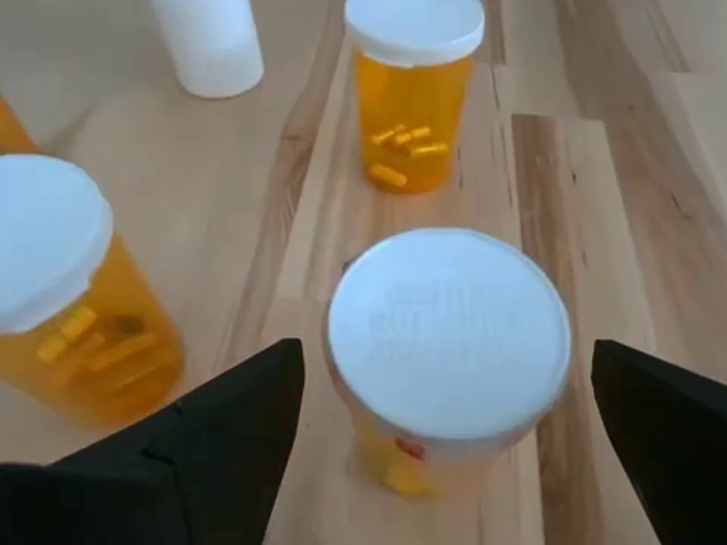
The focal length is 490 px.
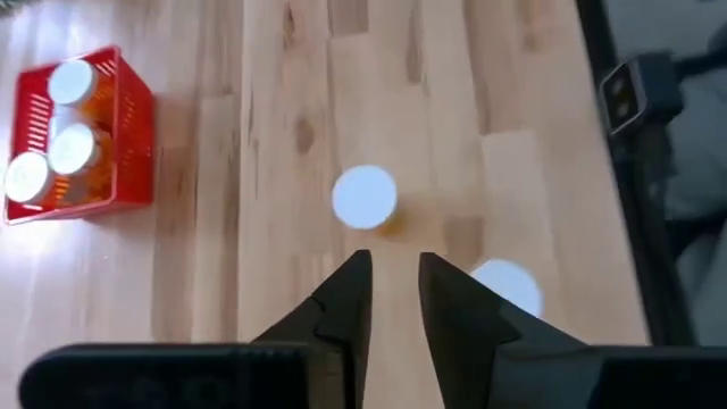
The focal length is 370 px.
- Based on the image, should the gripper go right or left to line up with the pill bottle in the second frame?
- left
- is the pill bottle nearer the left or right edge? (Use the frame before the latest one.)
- left
